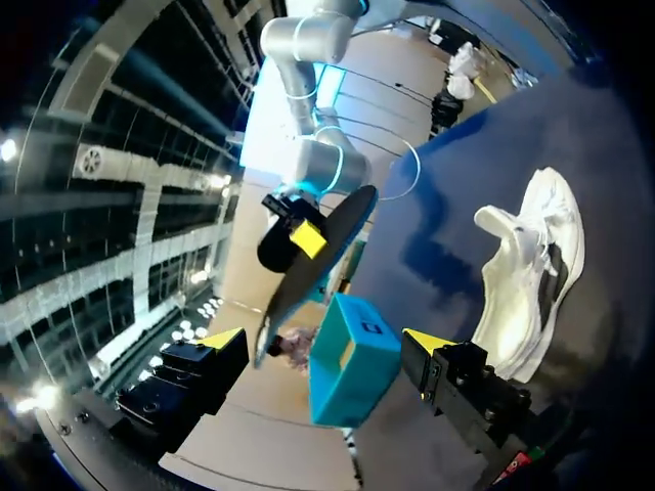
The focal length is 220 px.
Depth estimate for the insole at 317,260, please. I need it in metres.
0.19 meters

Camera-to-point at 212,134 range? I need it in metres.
4.71 meters

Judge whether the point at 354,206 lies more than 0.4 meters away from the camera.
no

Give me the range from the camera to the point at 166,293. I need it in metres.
4.82 meters

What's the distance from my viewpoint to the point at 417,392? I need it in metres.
0.35 meters

